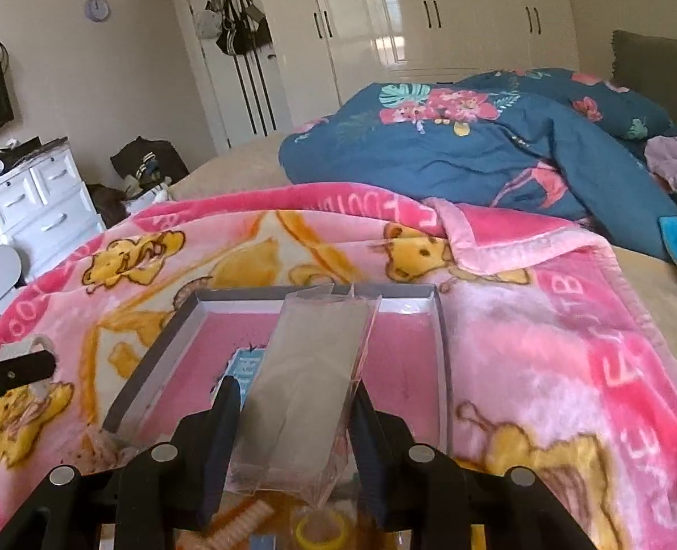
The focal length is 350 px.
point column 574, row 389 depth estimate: 0.263 metres
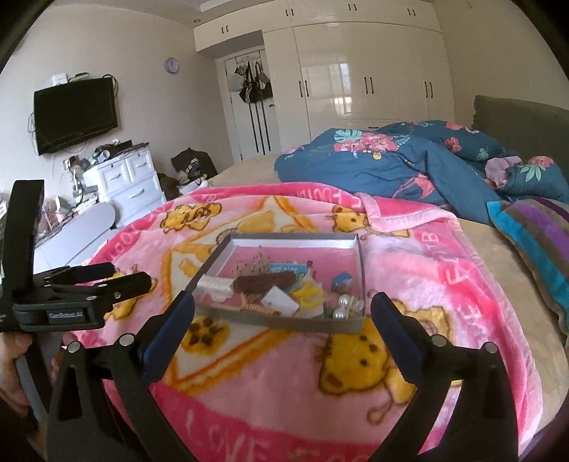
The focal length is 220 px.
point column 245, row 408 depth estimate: 0.198 metres
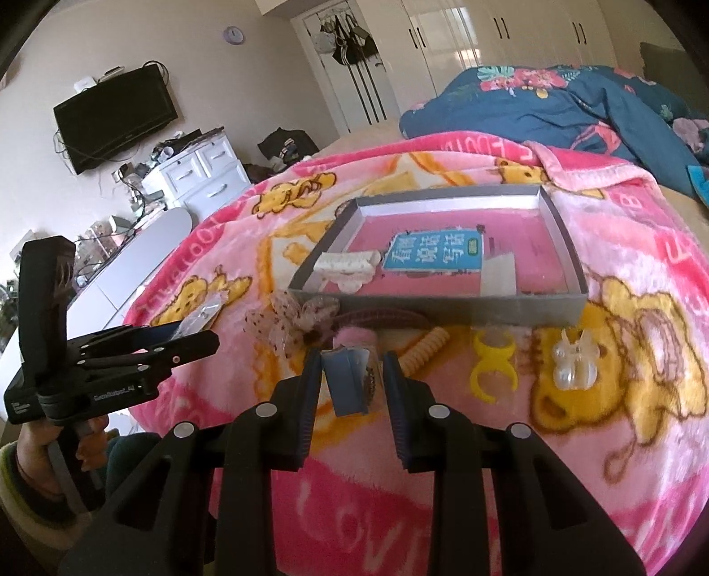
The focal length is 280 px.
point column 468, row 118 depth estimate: 0.497 metres
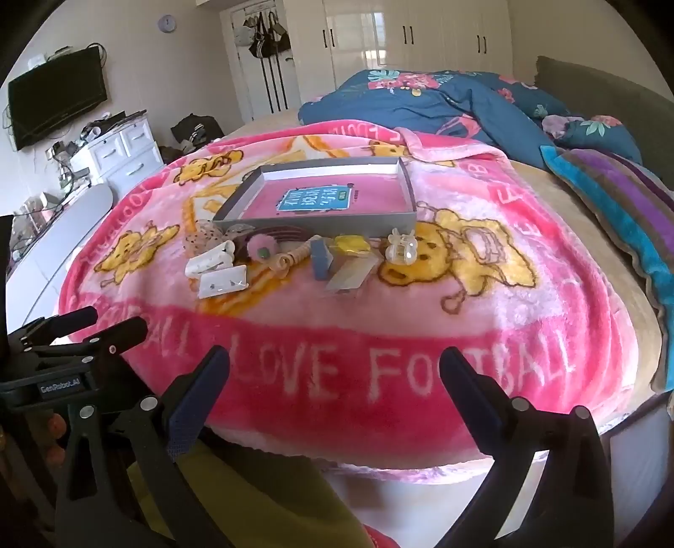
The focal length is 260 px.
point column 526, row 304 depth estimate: 0.230 metres
